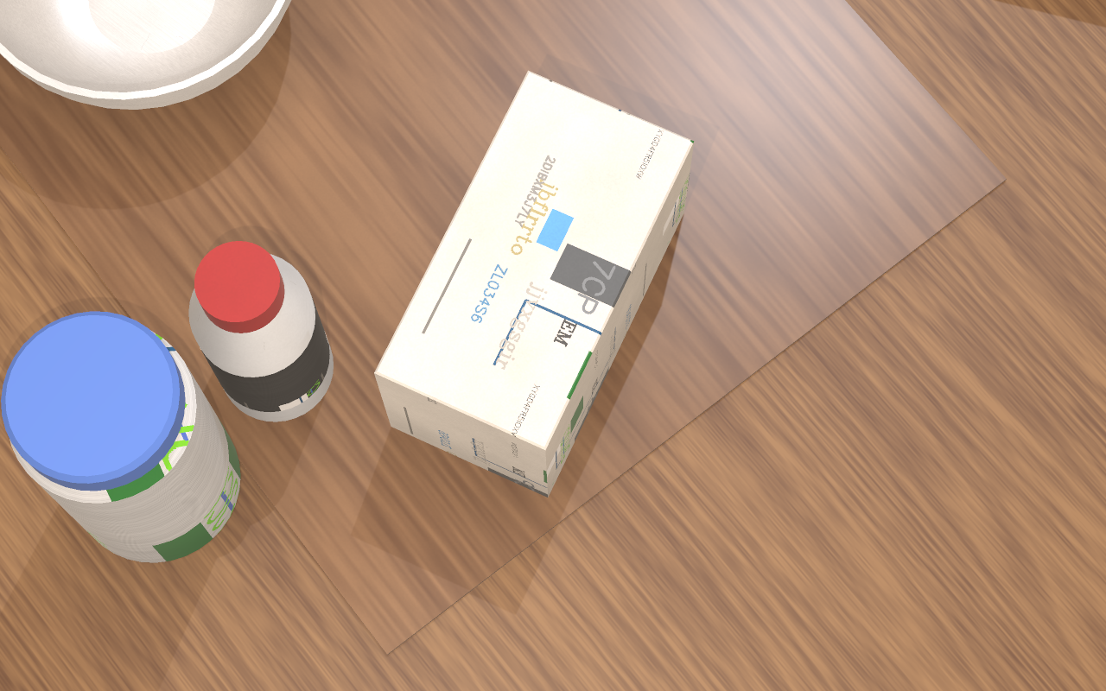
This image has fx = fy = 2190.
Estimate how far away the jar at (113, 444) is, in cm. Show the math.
True size ≈ 6.2 cm
Endpoints: (57, 501), (188, 370)
Size in pixels = sqrt((188 - 57)^2 + (501 - 370)^2) = 185 px
Depth = focal length * true size / size in pixels = 2190 * 6.2 / 185 = 73.4 cm
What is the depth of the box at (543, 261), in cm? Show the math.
True size ≈ 14.6 cm
Endpoints: (452, 453), (616, 109)
Size in pixels = sqrt((616 - 452)^2 + (453 - 109)^2) = 381 px
Depth = focal length * true size / size in pixels = 2190 * 14.6 / 381 = 83.9 cm
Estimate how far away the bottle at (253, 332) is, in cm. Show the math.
True size ≈ 4.3 cm
Endpoints: (205, 357), (314, 303)
Size in pixels = sqrt((314 - 205)^2 + (357 - 303)^2) = 122 px
Depth = focal length * true size / size in pixels = 2190 * 4.3 / 122 = 77.2 cm
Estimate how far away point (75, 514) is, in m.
0.77
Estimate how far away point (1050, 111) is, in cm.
89.7
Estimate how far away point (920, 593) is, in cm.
83.9
